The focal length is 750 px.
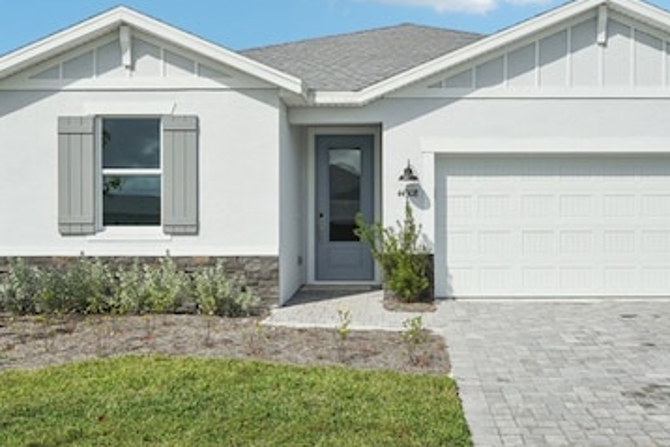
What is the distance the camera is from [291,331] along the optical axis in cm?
909

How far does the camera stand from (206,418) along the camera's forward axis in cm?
599

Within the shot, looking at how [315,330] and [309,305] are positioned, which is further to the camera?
[309,305]

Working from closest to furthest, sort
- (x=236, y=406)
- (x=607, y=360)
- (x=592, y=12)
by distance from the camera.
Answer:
(x=236, y=406)
(x=607, y=360)
(x=592, y=12)

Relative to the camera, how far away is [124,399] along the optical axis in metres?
6.53

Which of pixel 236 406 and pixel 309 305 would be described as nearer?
pixel 236 406

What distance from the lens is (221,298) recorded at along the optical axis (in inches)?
417

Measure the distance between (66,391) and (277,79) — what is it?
5662 mm

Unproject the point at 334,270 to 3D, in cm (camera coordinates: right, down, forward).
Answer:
(0, 84, 1327)

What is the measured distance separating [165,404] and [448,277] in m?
6.20

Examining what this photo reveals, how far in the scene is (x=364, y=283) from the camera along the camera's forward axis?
13157 millimetres

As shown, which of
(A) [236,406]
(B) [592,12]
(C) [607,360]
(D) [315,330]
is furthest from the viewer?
(B) [592,12]

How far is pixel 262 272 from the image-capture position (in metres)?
11.2

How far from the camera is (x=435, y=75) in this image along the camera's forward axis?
37.9 ft

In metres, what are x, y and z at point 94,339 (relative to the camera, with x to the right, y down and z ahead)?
(-2.79, 1.36, 8.94)

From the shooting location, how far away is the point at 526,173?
11573 mm

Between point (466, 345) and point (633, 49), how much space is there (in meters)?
5.86

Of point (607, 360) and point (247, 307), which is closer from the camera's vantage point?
point (607, 360)

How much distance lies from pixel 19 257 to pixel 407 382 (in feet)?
23.5

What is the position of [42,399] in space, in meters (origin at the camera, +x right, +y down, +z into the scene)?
(-2.51, 1.52, 6.62)

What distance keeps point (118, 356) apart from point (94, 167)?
420 cm

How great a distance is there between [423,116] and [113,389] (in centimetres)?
667

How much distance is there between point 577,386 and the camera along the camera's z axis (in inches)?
270
